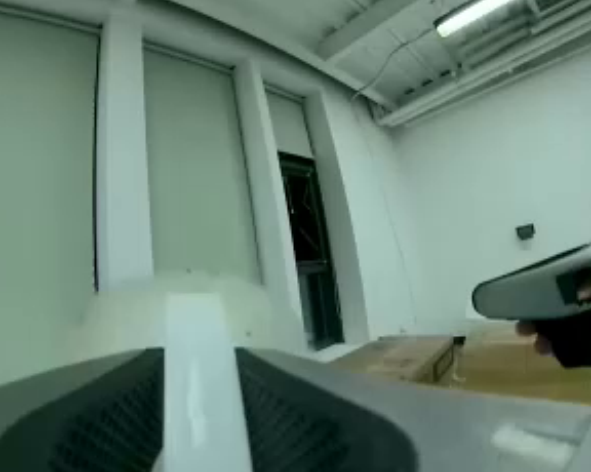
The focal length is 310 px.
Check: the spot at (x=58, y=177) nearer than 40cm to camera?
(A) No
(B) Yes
A
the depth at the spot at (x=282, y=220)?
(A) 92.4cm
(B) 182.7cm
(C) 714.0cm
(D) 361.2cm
B
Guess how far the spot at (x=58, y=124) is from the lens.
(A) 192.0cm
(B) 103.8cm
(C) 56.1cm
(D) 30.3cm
B
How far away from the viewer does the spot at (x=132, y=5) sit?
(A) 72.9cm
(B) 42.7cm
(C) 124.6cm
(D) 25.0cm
C
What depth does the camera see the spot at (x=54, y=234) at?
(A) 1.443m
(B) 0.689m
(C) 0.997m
C
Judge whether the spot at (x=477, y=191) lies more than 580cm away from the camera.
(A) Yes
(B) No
B
